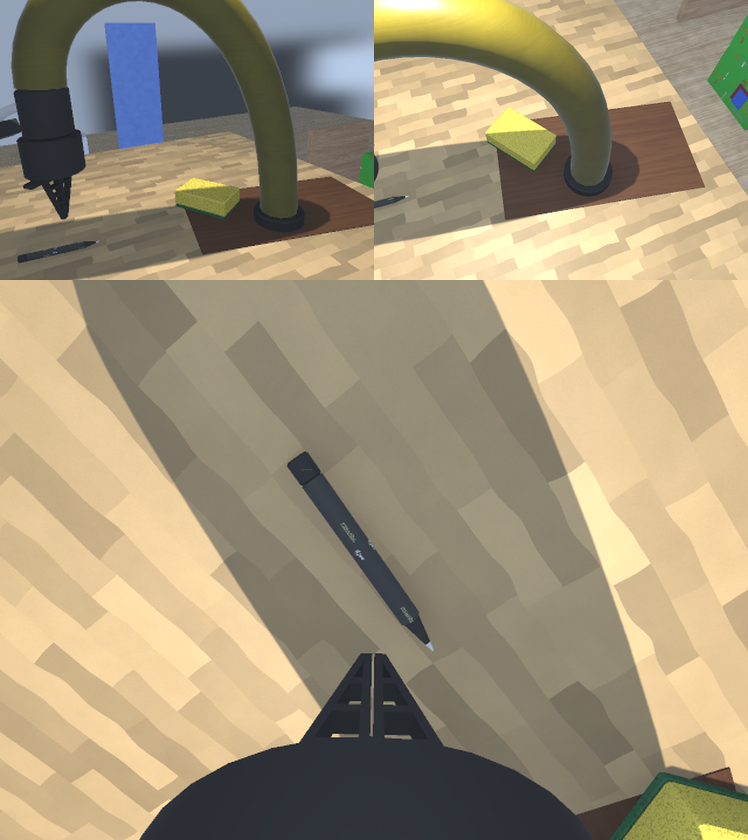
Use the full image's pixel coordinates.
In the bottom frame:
**Please tell me the depth of the marker at (356, 543) as seen from the camera. Report lengths in inches.**
approximately 7.3 inches

**Depth estimate for point (2, 616), please. Report lengths in inches.**
approximately 8.5 inches

**What is the depth value of point (10, 440) in inches?**
approximately 7.3 inches

**Depth-wise, which is further back, point (111, 443) or point (521, 675)?**
point (521, 675)

**What depth would a depth sensor at the camera report for point (399, 452) in inches?**
approximately 7.2 inches

**Can you tell how far point (638, 584) is from the camera in inches?**
approximately 8.0 inches

**Estimate the camera's range to point (169, 330). Report lengths in inches.**
approximately 6.6 inches

